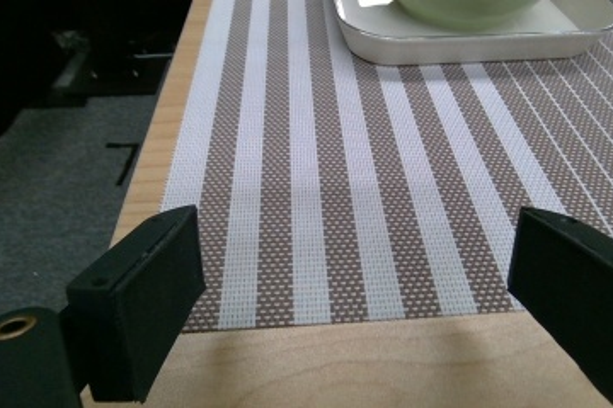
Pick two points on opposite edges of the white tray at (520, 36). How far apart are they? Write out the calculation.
Actual size ≈ 13.2 cm
Edges: (343, 32), (607, 32)
Apparent size = 607 − 343 = 264 px
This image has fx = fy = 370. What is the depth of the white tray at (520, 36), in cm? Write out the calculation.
Distance = focal length × actual size / apparent size = 370 × 13.2 / 264 = 18.5 cm
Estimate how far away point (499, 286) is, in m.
0.118
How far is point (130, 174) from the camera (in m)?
1.025
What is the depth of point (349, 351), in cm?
10.5
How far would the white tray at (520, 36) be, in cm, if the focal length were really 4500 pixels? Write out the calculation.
Distance = focal length × actual size / apparent size = 4500 × 13.2 / 264 = 225.0 cm
